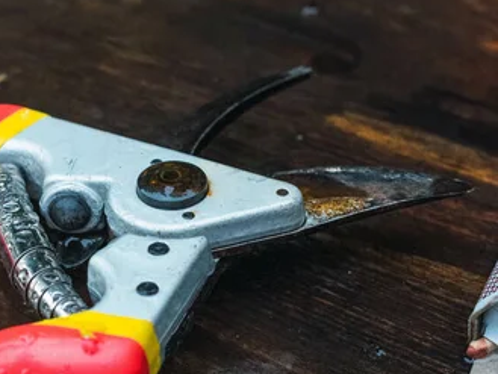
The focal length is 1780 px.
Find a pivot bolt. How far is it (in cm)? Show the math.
Location: (171, 185)
Endpoints: (136, 187), (208, 183)
Size in the image = sqrt((208 - 136)^2 + (187 - 183)^2) = 72 px
Actual size: about 1.6 cm
Distance from the camera = focal length * actual size / size in the image = 1780 * 1.6 / 72 = 39.6 cm
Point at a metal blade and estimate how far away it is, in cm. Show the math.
Location: (354, 194)
Endpoints: (218, 252), (469, 185)
Size in the image = sqrt((469 - 218)^2 + (252 - 185)^2) = 260 px
Actual size: about 5.8 cm
Distance from the camera = focal length * actual size / size in the image = 1780 * 5.8 / 260 = 39.7 cm
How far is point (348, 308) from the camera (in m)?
0.398
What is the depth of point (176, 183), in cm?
38.8
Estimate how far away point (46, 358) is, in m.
0.350
